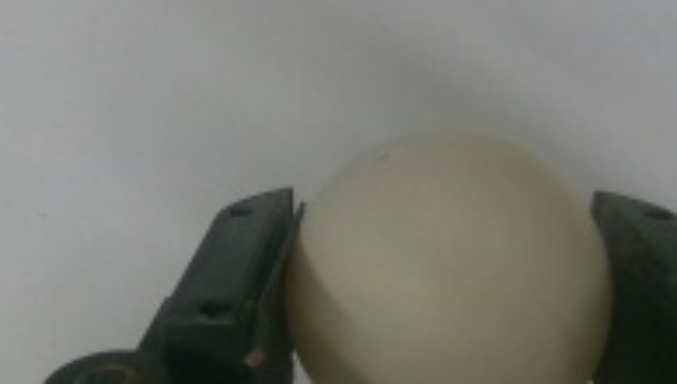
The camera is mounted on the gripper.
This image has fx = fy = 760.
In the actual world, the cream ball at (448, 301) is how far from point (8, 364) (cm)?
13.6 centimetres.
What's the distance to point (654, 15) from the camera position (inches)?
8.0 inches.
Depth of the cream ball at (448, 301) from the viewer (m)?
0.081 metres.
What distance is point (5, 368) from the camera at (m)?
0.179 metres.
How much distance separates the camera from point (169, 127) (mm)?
193 millimetres.
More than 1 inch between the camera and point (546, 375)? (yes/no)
Yes.
